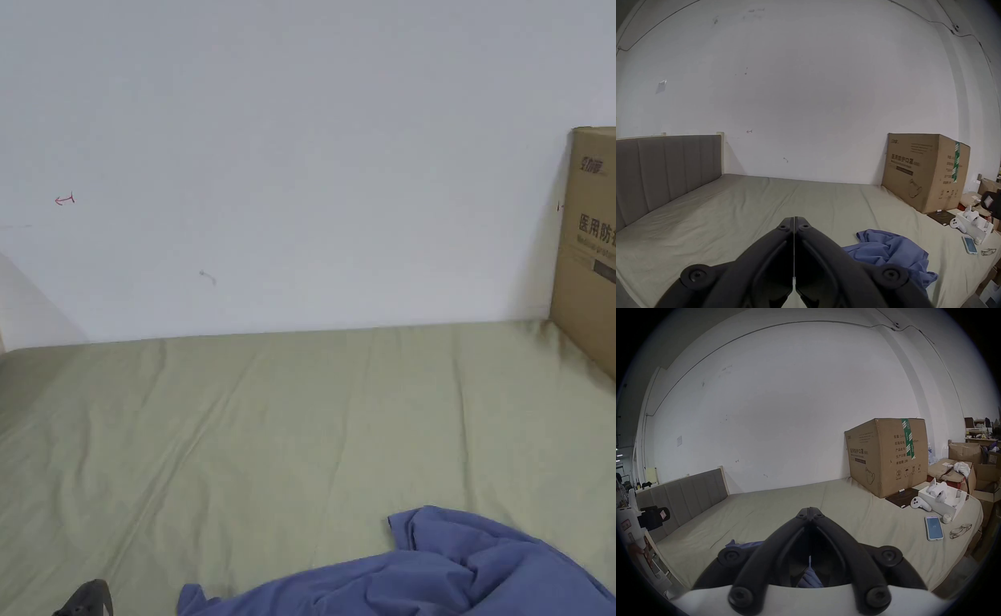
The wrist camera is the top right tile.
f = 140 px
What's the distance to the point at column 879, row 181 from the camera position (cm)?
It's roughly 126cm from the lens.
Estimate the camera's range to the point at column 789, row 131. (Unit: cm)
116cm, roughly.
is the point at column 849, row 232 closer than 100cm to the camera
Yes.
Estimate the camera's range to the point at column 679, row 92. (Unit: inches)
It's 40in away.
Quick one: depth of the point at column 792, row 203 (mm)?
Looks like 735mm.
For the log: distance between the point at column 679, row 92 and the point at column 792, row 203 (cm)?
170cm or so.
